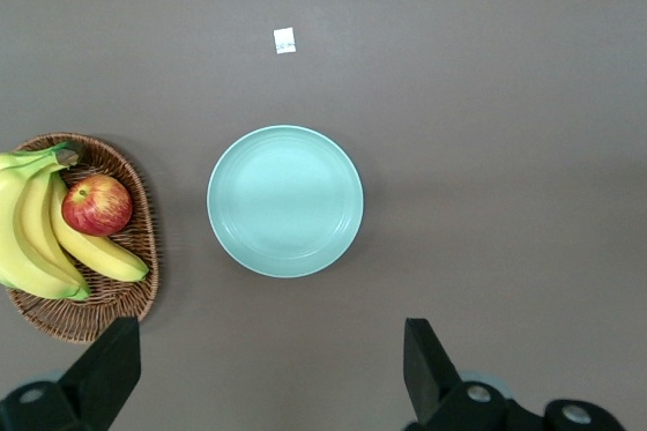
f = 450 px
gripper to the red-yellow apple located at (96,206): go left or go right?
left
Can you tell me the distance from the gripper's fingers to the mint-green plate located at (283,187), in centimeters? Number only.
42.3
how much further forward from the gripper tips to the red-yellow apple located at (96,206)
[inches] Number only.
14.0
